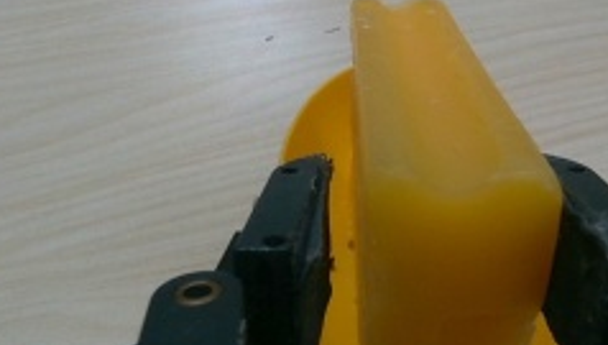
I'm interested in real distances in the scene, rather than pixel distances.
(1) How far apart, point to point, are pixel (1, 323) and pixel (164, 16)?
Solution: 16.8cm
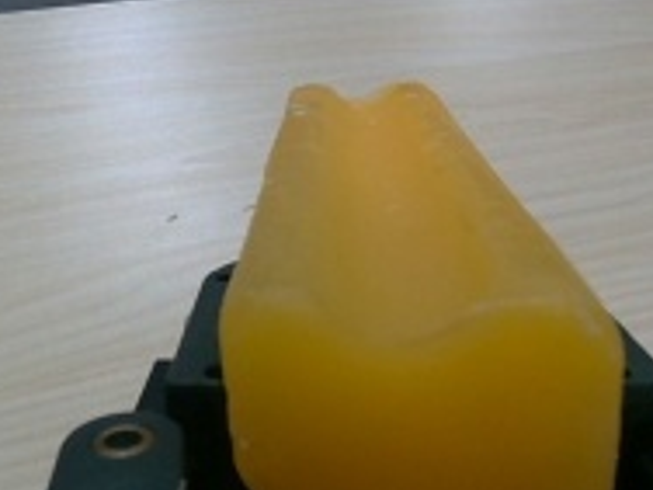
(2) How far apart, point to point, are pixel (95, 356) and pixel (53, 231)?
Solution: 6.8cm
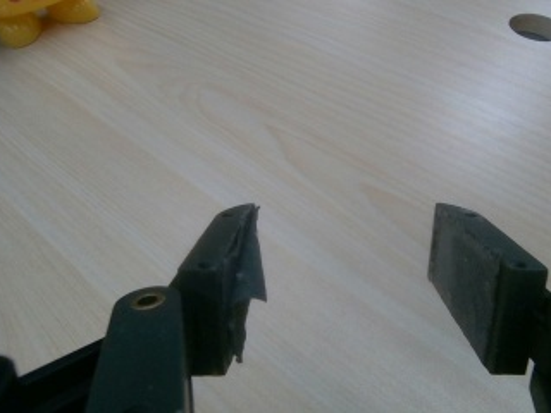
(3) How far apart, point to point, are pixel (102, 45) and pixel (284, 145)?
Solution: 20.7cm
